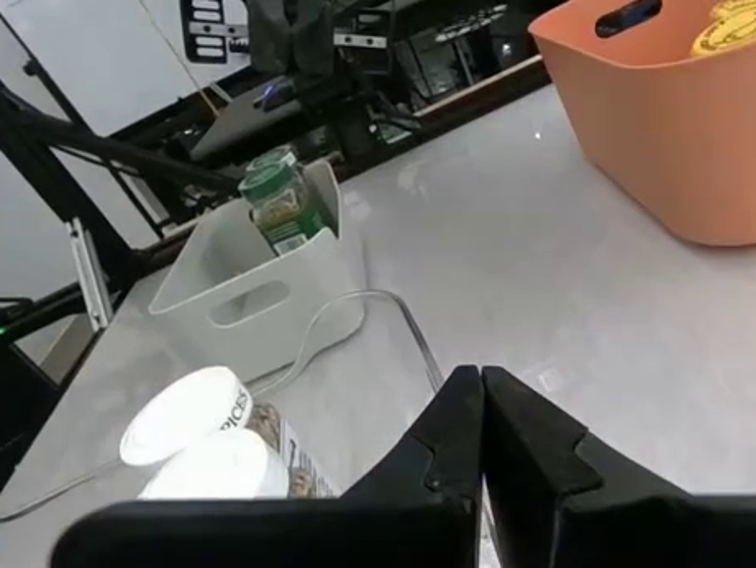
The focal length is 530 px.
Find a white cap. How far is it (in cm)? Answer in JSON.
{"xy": [204, 404], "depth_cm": 18.2}
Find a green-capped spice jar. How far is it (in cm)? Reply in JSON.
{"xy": [287, 215], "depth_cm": 43.1}
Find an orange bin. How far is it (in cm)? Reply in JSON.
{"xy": [743, 161], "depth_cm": 26.6}
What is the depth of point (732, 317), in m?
0.27
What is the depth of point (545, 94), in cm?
69.1
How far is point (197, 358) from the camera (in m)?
0.38
